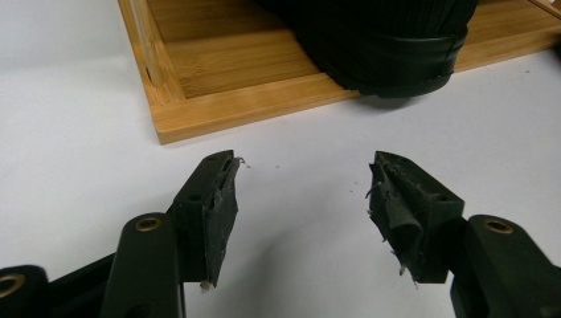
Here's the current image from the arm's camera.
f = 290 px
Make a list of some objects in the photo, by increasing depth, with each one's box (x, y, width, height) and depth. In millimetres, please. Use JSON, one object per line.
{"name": "black shoe", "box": [257, 0, 219, 98], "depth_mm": 162}
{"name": "bamboo wooden tray", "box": [119, 0, 442, 144], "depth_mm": 190}

